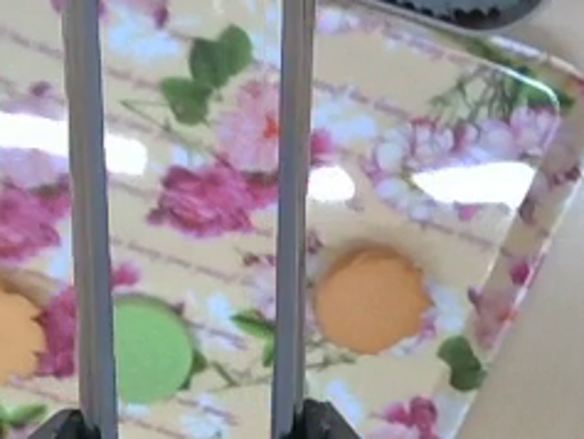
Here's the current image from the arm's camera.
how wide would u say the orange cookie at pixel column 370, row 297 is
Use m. 0.037 metres
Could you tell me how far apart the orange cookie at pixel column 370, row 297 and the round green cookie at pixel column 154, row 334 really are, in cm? Roughly 8.0 centimetres.
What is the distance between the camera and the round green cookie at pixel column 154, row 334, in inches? About 14.1 inches from the camera.
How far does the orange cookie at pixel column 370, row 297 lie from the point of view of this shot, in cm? Somewhere near 33.7 centimetres.
